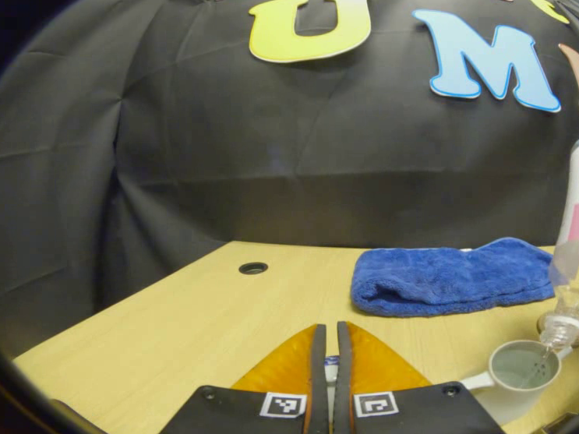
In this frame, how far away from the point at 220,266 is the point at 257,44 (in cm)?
61.6

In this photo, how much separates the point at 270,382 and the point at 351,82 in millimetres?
594

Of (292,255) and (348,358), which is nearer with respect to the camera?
(348,358)

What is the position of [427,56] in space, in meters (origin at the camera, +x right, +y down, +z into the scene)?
(0.298, -0.431, 0.399)

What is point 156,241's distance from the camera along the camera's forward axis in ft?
2.23

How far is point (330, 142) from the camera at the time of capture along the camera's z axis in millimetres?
520

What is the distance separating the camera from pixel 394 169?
0.48m

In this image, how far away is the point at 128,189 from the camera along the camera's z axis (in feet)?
2.15

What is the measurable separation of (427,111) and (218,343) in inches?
23.52

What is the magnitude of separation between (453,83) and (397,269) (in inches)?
18.80

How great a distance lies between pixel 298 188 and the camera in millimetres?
568

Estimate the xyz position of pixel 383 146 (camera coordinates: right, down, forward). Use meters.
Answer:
(0.194, -0.171, 0.484)

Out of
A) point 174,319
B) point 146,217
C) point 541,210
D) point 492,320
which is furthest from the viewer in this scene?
point 146,217

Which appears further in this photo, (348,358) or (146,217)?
(146,217)

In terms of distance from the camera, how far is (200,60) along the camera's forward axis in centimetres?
55.0

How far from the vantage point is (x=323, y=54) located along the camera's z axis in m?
0.46

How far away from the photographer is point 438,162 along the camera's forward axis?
44.8 centimetres

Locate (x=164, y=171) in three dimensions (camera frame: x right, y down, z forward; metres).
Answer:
(-0.362, -0.144, 0.644)

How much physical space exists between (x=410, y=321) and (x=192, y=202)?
1.995 ft

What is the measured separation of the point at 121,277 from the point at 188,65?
2.409ft

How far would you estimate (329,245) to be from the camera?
585 millimetres

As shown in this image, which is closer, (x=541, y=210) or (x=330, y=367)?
(x=330, y=367)

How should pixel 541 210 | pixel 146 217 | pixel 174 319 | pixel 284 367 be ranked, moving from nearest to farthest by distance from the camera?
pixel 284 367 → pixel 174 319 → pixel 541 210 → pixel 146 217
